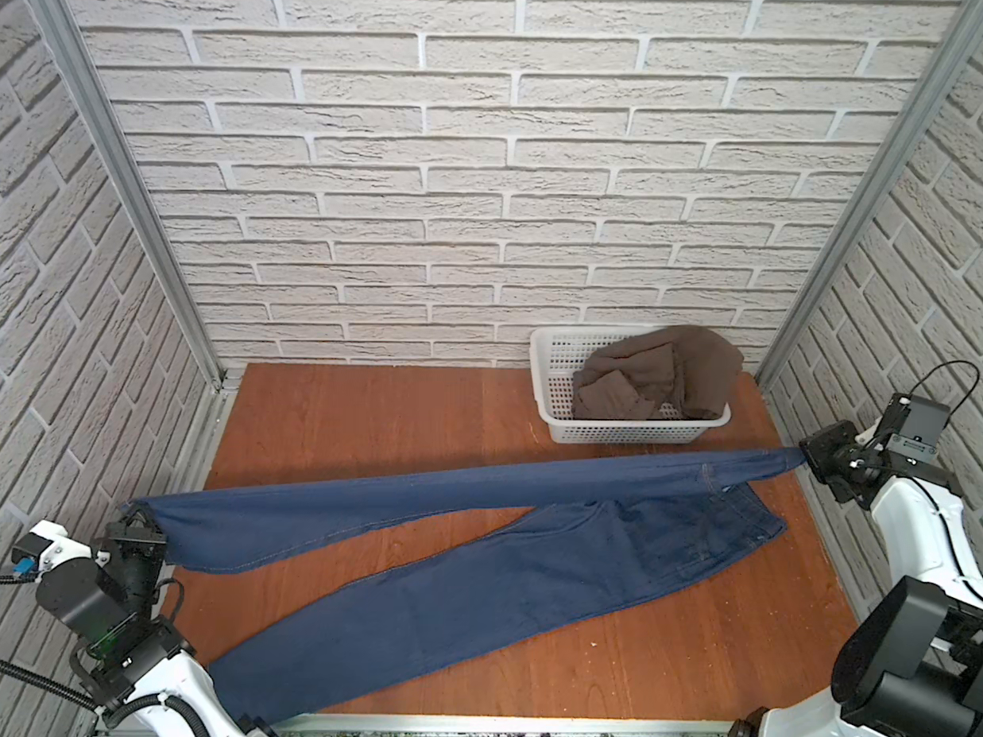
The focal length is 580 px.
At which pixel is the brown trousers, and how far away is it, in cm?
(679, 372), 113.9 cm
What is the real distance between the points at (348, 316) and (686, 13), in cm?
74.3
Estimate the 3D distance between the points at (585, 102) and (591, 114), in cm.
2.2
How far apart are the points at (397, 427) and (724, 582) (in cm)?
65.0
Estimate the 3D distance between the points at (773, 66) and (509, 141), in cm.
38.7
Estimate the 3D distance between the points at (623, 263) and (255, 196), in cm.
66.9
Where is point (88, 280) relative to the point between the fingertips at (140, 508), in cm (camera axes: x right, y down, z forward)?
-13.0, -32.4, 9.5
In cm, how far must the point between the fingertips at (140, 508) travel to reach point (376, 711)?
42.6
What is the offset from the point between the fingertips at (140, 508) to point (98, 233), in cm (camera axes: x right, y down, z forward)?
-13.3, -40.4, 12.3
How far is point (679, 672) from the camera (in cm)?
86.0
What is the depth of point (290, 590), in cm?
93.3
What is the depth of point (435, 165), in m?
0.935
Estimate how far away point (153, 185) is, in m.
0.952
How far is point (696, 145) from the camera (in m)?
0.917
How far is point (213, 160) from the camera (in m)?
0.928
